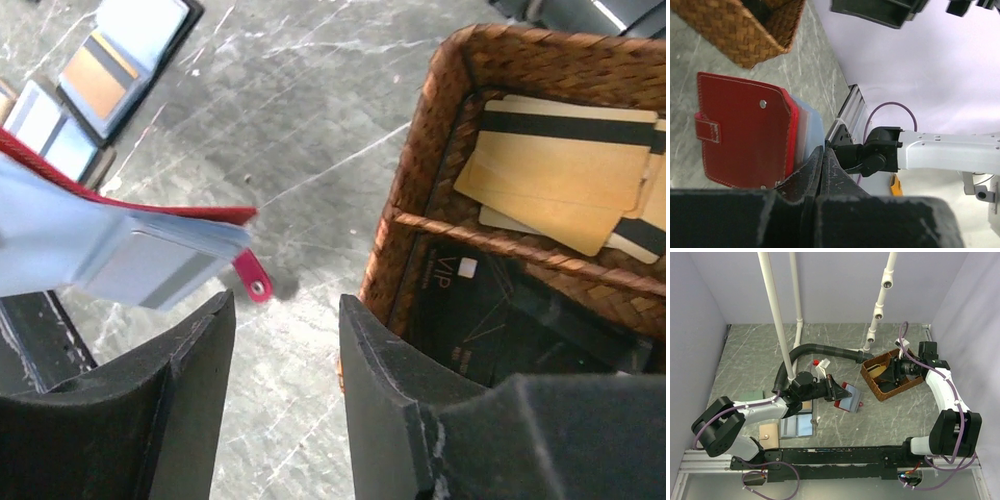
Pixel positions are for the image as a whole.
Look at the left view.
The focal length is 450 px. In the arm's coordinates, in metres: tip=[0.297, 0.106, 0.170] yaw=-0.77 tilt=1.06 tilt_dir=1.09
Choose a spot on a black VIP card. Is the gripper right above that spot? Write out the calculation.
Black VIP card: at (497, 312)
Going straight down, the gripper lands at: (402, 303)
Offset right in the image ≈ 0.056 m
Offset up in the image ≈ -0.006 m
Image right, in the arm's axes = (cos(yaw), sin(yaw)) = (cos(-0.77), sin(-0.77)) = (0.718, -0.696)
Image up, in the arm's axes = (-sin(yaw), cos(yaw)) = (0.696, 0.718)
Move = offset right * image right + offset up * image up = 0.056 * (0.718, -0.696) + (-0.006) * (0.696, 0.718) = (0.036, -0.043) m
Goal = tip + move = (0.297, 0.106) + (0.036, -0.043) = (0.333, 0.063) m
Distance to move = sqrt(0.036^2 + (-0.043)^2) = 0.056 m
Lined up (within 0.02 m)? 0.056 >= 0.02, so no
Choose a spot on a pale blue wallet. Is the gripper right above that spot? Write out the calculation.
Pale blue wallet: at (50, 235)
Going straight down, the gripper lands at: (402, 303)
Offset right in the image ≈ -0.130 m
Offset up in the image ≈ 0.032 m
Image right, in the arm's axes = (cos(yaw), sin(yaw)) = (cos(-0.77), sin(-0.77)) = (0.718, -0.696)
Image up, in the arm's axes = (-sin(yaw), cos(yaw)) = (0.696, 0.718)
Move = offset right * image right + offset up * image up = -0.130 * (0.718, -0.696) + 0.032 * (0.696, 0.718) = (-0.071, 0.113) m
Goal = tip + move = (0.297, 0.106) + (-0.071, 0.113) = (0.226, 0.219) m
Distance to move = sqrt((-0.071)^2 + 0.113^2) = 0.133 m
Lined up (within 0.02 m)? 0.133 >= 0.02, so no
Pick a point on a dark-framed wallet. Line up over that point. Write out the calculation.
Dark-framed wallet: at (125, 47)
Going straight down, the gripper lands at: (402, 303)
Offset right in the image ≈ -0.246 m
Offset up in the image ≈ 0.231 m
Image right, in the arm's axes = (cos(yaw), sin(yaw)) = (cos(-0.77), sin(-0.77)) = (0.718, -0.696)
Image up, in the arm's axes = (-sin(yaw), cos(yaw)) = (0.696, 0.718)
Move = offset right * image right + offset up * image up = -0.246 * (0.718, -0.696) + 0.231 * (0.696, 0.718) = (-0.016, 0.337) m
Goal = tip + move = (0.297, 0.106) + (-0.016, 0.337) = (0.281, 0.443) m
Distance to move = sqrt((-0.016)^2 + 0.337^2) = 0.337 m
Lined up before moving (within 0.02 m)? 0.337 >= 0.02, so no
